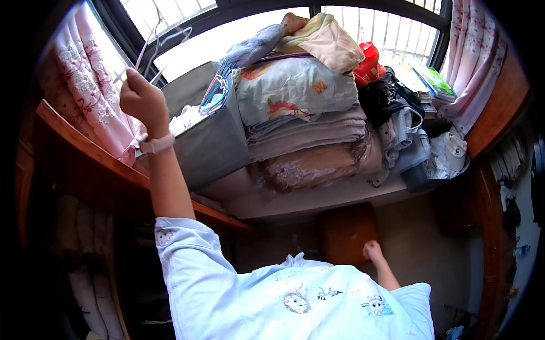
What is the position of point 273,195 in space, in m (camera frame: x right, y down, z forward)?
(-0.037, 0.069, 0.828)

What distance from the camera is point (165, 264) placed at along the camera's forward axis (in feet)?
0.689

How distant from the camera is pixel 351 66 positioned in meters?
0.432

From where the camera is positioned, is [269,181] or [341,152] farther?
[269,181]

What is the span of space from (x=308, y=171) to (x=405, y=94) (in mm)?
688

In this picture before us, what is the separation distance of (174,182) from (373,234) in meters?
1.122

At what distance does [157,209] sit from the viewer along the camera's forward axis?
0.242 meters

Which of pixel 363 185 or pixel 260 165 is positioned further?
pixel 363 185

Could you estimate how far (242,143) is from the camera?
0.496 m

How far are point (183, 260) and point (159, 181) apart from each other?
0.132 metres

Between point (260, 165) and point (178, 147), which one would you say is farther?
point (260, 165)

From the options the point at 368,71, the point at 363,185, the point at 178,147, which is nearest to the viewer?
the point at 178,147

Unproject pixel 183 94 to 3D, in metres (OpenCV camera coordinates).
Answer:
(-0.481, -0.428, 0.681)

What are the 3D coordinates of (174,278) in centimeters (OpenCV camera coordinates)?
(-15.5, 14.2, 19.0)

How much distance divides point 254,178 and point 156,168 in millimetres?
546

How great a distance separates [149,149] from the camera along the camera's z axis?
0.198m

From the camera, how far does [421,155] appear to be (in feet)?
2.089

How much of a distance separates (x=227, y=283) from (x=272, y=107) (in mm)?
525

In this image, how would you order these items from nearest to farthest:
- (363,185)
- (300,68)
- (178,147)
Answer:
(178,147)
(300,68)
(363,185)

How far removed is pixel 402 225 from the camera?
1.210 meters

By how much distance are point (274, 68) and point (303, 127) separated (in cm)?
25.9

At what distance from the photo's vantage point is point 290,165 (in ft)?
2.328

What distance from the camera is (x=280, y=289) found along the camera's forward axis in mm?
233
